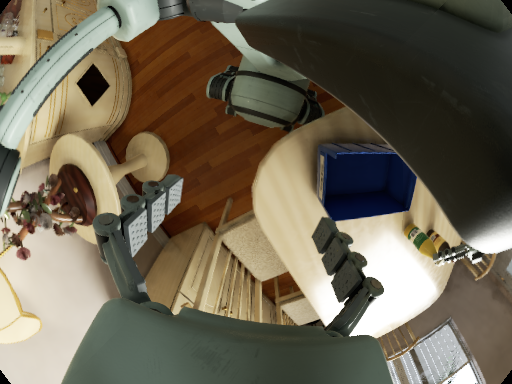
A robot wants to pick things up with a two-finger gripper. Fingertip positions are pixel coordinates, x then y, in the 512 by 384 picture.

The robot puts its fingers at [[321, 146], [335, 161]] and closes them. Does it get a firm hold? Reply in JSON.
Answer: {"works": true}

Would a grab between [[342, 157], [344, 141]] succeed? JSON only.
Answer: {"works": true}

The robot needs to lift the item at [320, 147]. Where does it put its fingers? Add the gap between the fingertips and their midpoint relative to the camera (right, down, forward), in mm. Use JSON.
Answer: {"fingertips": [[313, 159], [329, 162]], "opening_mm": 42, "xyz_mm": [151, -72, 409]}

